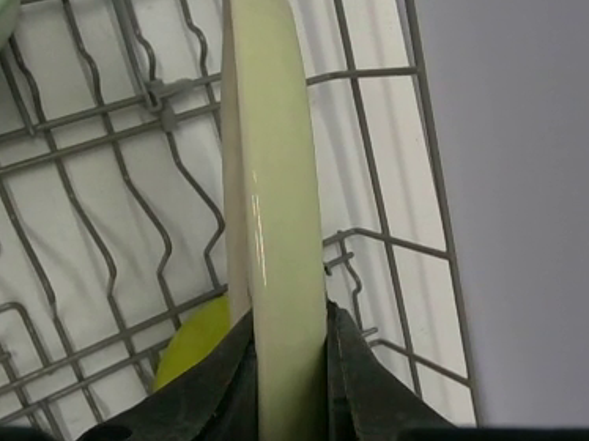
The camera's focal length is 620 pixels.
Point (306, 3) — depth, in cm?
37.7 cm
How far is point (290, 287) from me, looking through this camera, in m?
0.116 m
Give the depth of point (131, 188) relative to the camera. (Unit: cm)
33.2 cm
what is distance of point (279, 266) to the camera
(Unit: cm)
11.6 cm
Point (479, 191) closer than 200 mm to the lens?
No
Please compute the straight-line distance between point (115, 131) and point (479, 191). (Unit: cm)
23.9 cm
